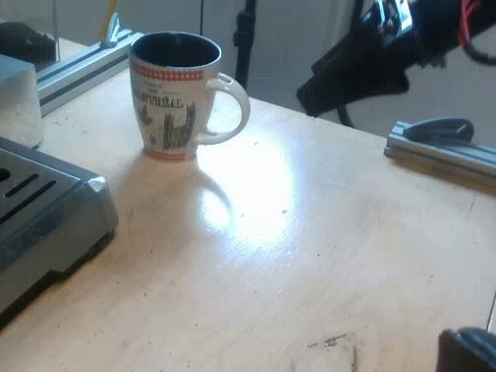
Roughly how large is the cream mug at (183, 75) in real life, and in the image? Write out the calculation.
Real span ≈ 10.4 cm
Opposite edges: (173, 32), (201, 143)
Span in pixels = √((201 − 173)² + (143 − 32)²) = 114 px
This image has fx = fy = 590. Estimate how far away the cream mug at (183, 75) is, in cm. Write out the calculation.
Distance = focal length × real span / span in pixels = 590 × 10.4 / 114 = 53.8 cm
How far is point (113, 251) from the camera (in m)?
0.460
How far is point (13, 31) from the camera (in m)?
0.687
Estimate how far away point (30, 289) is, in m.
0.422
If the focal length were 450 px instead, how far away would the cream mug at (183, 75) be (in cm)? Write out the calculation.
Distance = focal length × real span / span in pixels = 450 × 10.4 / 114 = 41.1 cm
